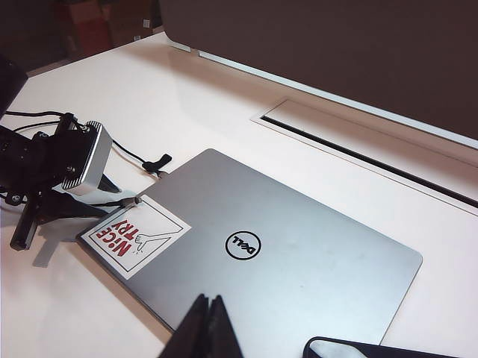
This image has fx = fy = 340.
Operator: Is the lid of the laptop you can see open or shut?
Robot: It is shut.
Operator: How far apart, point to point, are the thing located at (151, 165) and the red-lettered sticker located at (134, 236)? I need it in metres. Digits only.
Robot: 0.14
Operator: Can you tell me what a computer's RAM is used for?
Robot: RAM temporarily holds the data and programs a computer is using so it can reach them quickly.
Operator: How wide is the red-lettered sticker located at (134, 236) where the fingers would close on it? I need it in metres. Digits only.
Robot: 0.09
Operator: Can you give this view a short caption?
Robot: A Dell laptop with a 'Nice Try' sticker lies on a table beside a black and silver robotic gripper.
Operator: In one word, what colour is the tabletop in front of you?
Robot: White
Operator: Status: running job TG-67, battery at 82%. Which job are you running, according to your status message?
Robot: I'm running job TG-67.
